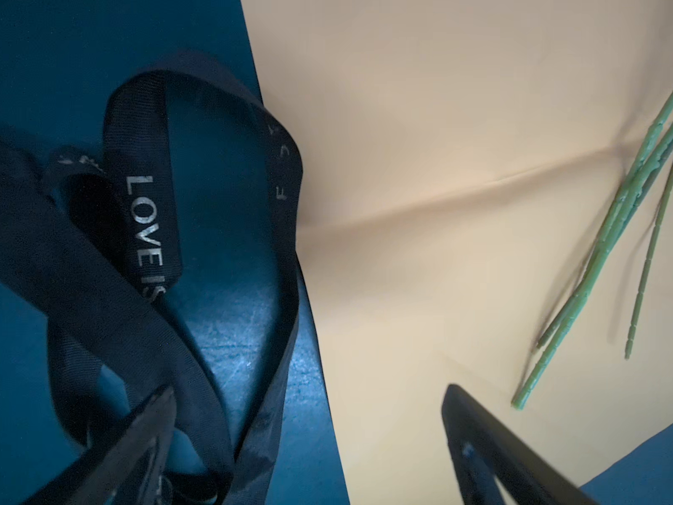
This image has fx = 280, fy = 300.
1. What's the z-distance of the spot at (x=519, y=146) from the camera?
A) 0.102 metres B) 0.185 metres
B
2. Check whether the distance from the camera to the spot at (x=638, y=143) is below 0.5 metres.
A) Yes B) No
A
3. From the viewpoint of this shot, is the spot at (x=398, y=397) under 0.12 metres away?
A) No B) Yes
A
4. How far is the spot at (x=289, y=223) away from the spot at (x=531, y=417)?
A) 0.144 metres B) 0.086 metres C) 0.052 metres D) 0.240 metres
D
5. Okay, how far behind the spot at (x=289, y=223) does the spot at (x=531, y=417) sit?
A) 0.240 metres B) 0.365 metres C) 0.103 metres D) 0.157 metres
C
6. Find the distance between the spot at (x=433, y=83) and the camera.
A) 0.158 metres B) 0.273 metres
A
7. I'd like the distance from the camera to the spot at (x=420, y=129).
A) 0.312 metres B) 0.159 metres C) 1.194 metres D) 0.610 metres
B
